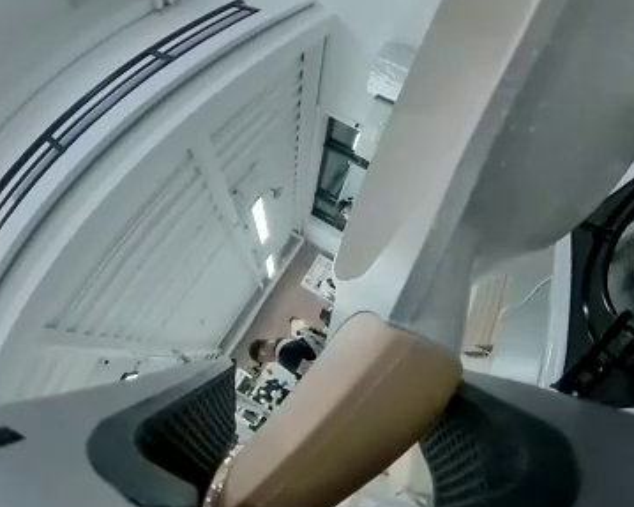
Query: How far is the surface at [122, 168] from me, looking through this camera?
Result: Around 1.30 m.
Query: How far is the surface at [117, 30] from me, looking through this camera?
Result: Around 2.19 m.
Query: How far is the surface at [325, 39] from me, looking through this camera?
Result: Around 2.33 m.
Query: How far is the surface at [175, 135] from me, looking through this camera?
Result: Around 1.47 m.
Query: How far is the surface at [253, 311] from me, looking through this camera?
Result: Around 5.31 m.
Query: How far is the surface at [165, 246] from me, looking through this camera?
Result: Around 2.43 m.
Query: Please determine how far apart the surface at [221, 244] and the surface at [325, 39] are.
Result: approx 2.86 m
